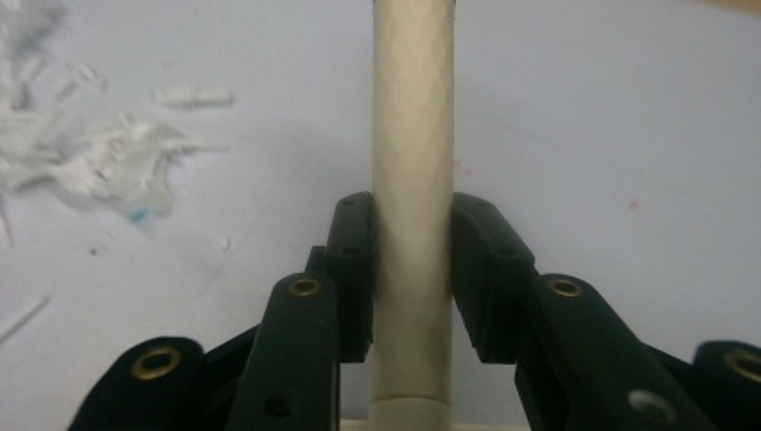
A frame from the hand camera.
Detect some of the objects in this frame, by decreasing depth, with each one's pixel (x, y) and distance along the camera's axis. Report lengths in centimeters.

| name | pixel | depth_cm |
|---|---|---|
| white paper scrap | [87, 72] | 20.2 |
| white paper scrap | [29, 72] | 20.1 |
| white paper scrap | [65, 88] | 19.6 |
| white paper scrap | [183, 97] | 19.3 |
| white paper scrap | [122, 160] | 17.4 |
| white paper scrap | [26, 158] | 17.3 |

